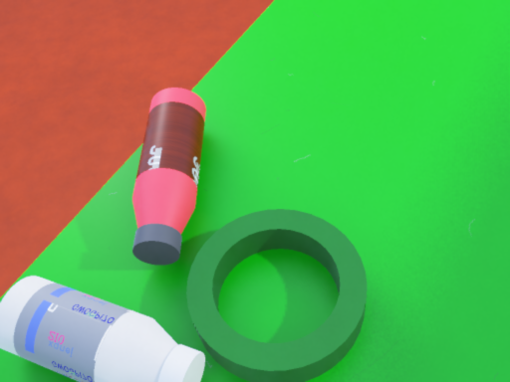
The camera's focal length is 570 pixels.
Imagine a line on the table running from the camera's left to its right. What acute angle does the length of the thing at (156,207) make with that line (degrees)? 88
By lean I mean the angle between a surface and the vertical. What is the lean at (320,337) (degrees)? 90
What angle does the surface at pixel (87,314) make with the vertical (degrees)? 74
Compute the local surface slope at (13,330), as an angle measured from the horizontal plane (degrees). 42
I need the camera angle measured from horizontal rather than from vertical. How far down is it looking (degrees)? 52
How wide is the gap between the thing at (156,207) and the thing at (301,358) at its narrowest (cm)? 1.2
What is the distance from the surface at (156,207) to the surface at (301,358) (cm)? 13.1
